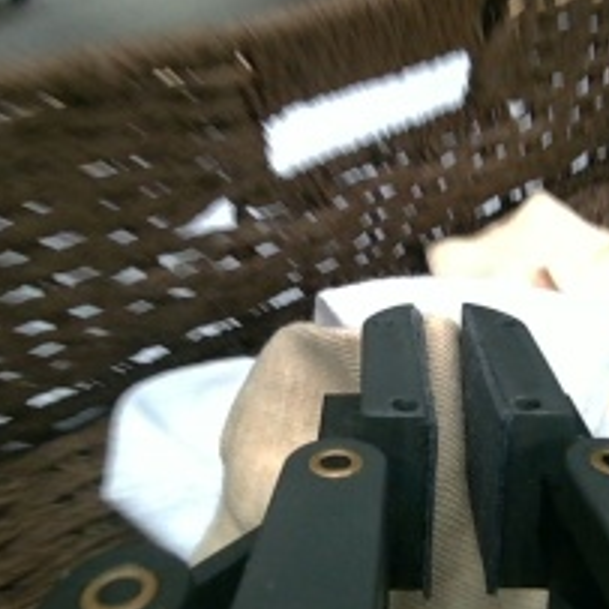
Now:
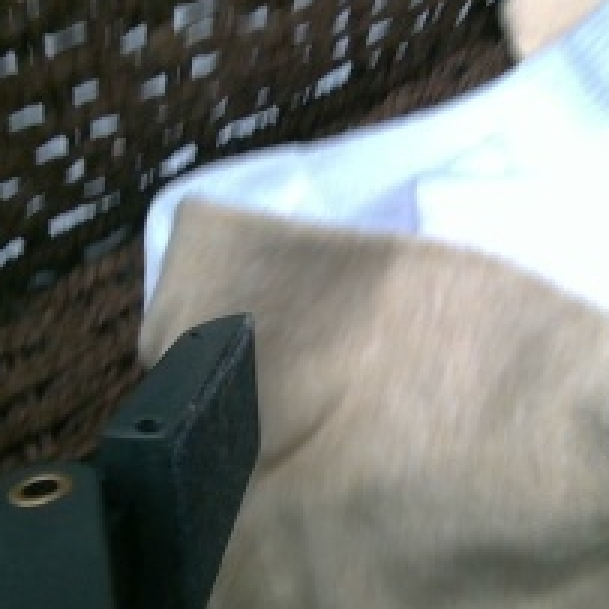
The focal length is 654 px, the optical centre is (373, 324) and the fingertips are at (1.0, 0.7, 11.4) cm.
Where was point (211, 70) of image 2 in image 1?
[185, 295]
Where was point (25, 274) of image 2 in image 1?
[0, 442]
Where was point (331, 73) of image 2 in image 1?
[281, 294]
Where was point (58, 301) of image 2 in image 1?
[26, 470]
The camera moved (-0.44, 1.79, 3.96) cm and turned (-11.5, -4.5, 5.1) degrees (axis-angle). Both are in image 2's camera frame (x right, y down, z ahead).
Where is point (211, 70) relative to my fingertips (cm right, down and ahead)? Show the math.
Match in image 1: (185, 295)
Lens distortion: small
Corrected for the turn = (185, 295) rotated by (11.5, 4.5, -5.1) degrees = (228, 177)
Disparity in y = 177 - 70 = 107 px
Pixels from centre = 177 - 324 = -147 px
Depth = (focal length · move down - pixels from centre · move ahead) / disparity = (654 · 1.79 - (-147) · 3.96) / 107 = (1170.66 - (-582.12)) / 107 = 1752.78 / 107 = 16.4 cm
Right of the camera = (x - centre x) · depth / focal length = (211 - 373) · 16.4 / 654 = -4.1 cm
Down from the camera = (y - centre y) · depth / focal length = (70 - 324) · 16.4 / 654 = -6.4 cm
From the fingertips = (right, down, depth) - fingertips = (-4.1, -6.4, 16.4) - (1.0, 0.7, 11.4) = (-5.1, -7.1, 5.0) cm
If I closed now, would that point be between the fingertips? no
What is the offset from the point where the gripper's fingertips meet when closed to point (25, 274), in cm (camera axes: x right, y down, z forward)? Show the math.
Match in image 1: (0, 442)
Lens distortion: small
Corrected for the turn = (0, 442) rotated by (11.5, 4.5, -5.1) degrees = (77, 336)
Disparity in y = 336 - 274 = 62 px
Pixels from centre = 336 - 324 = 12 px
Depth = (focal length · move down - pixels from centre · move ahead) / disparity = (654 · 1.79 - 12 · 3.96) / 62 = (1170.66 - 47.52) / 62 = 1123.14 / 62 = 18.1 cm
Right of the camera = (x - centre x) · depth / focal length = (25 - 373) · 18.1 / 654 = -9.6 cm
Down from the camera = (y - centre y) · depth / focal length = (274 - 324) · 18.1 / 654 = -1.4 cm
From the fingertips = (right, down, depth) - fingertips = (-9.6, -1.4, 18.1) - (1.0, 0.7, 11.4) = (-10.6, -2.1, 6.7) cm
If I closed now, would that point be between the fingertips? no
